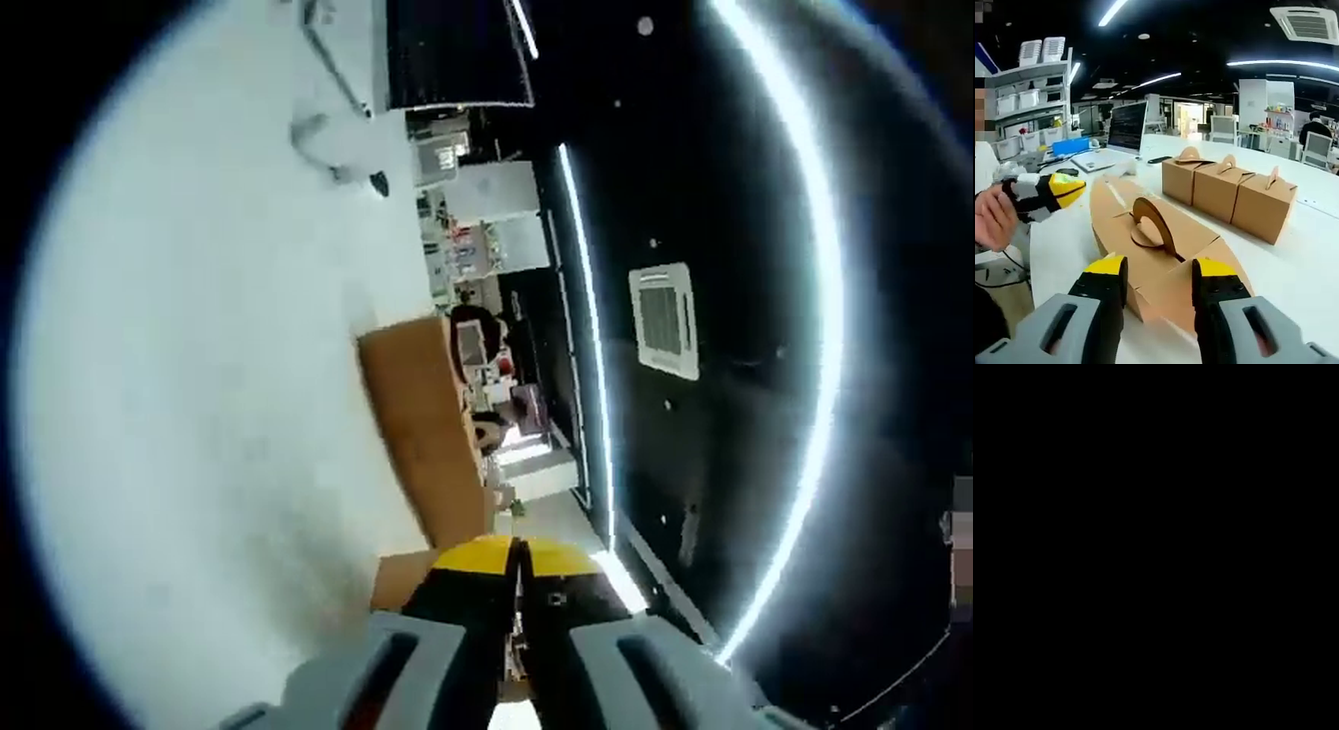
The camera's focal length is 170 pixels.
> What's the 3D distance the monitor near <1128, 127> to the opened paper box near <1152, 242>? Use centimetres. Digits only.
71.8
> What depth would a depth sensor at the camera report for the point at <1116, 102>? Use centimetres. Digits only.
529.1
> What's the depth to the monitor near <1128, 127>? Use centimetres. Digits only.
76.7
